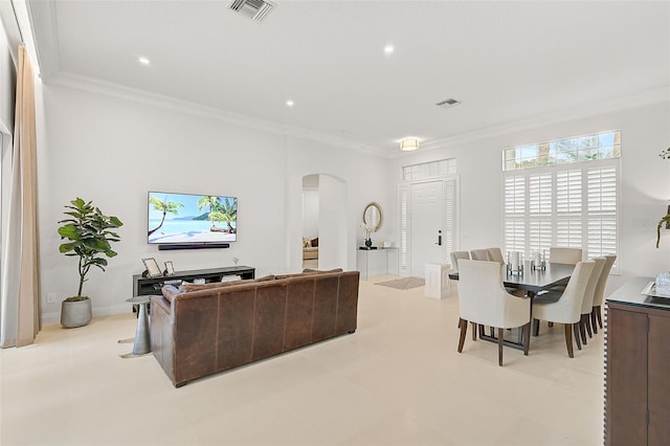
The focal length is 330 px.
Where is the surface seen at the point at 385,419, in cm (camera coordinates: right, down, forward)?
(34, 131, 222)

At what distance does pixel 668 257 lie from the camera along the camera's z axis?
475 centimetres

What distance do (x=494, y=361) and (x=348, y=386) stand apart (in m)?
1.50

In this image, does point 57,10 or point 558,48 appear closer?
point 57,10

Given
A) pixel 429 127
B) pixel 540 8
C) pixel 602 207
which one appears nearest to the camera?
pixel 540 8

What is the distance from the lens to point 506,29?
330 centimetres

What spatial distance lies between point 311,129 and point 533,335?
5147mm

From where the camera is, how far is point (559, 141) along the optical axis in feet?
19.2

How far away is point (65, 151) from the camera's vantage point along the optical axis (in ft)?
14.4

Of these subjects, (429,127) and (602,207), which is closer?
(602,207)

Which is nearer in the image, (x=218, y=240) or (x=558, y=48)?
(x=558, y=48)

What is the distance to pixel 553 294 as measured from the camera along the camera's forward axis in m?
3.85

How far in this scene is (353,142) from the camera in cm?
777

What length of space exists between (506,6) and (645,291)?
2540 millimetres

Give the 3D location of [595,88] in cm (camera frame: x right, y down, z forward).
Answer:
(368, -190, 473)

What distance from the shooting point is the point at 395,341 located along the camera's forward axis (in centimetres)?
368

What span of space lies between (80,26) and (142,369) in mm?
3367

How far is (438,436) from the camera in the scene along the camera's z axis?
2.05m

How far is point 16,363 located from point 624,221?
7752 millimetres

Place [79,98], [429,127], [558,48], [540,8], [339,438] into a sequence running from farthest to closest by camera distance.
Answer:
[429,127] → [79,98] → [558,48] → [540,8] → [339,438]

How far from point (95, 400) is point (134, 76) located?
388 centimetres

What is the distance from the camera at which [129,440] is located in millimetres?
1998

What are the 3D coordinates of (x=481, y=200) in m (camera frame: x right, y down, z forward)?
(3.00, -0.46, 6.85)
